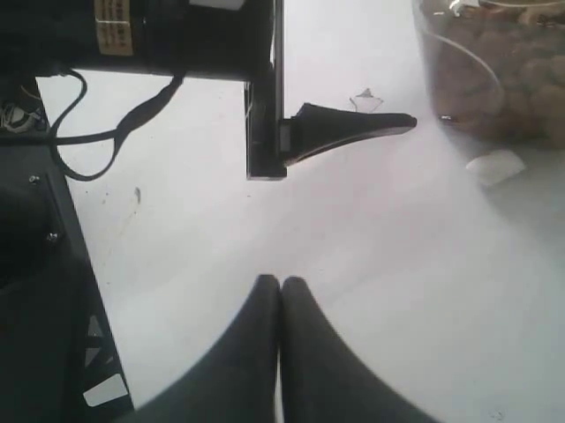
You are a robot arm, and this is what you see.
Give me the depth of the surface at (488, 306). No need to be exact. Measured from the camera, the surface at (488, 306) is 11 inches away.
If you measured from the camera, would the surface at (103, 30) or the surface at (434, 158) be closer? Of the surface at (103, 30) and the surface at (434, 158), nearest the camera position is the surface at (103, 30).
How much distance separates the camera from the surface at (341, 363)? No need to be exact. The camera is separated from the surface at (341, 363) by 3 inches.
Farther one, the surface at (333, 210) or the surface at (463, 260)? Comparing the surface at (463, 260) and the surface at (333, 210), the more distant object is the surface at (333, 210).
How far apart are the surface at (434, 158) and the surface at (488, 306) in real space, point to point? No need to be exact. The segment joining the surface at (434, 158) and the surface at (488, 306) has a length of 4 inches.
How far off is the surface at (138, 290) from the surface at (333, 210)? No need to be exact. Measured in 3D, the distance from the surface at (333, 210) to the surface at (138, 290) is 7 inches.
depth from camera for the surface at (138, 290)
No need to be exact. From where the picture was taken, the surface at (138, 290) is about 15 inches away.
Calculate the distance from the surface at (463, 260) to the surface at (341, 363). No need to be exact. A string stretched from the surface at (463, 260) to the surface at (341, 363) would measure 9 inches.
